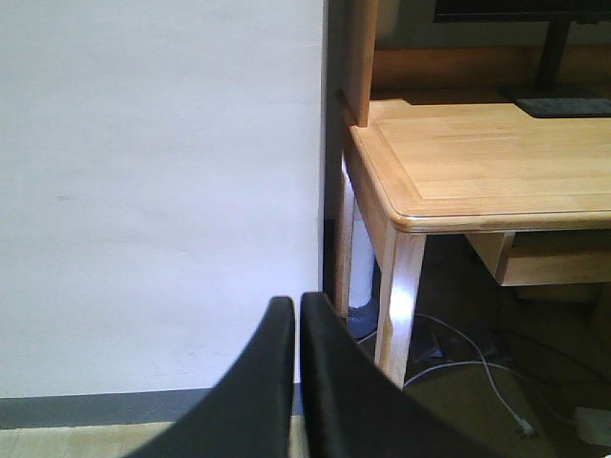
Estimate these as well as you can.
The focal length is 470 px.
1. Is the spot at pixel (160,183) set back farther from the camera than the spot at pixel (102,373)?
No
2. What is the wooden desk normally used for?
Working or writing at
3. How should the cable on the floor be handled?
Move it gently, without yanking it
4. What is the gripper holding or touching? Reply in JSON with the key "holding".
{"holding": null}
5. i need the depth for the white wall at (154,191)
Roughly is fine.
836 mm
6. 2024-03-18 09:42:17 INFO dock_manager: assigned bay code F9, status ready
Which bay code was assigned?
F9
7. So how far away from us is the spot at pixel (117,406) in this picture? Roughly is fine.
1088 mm
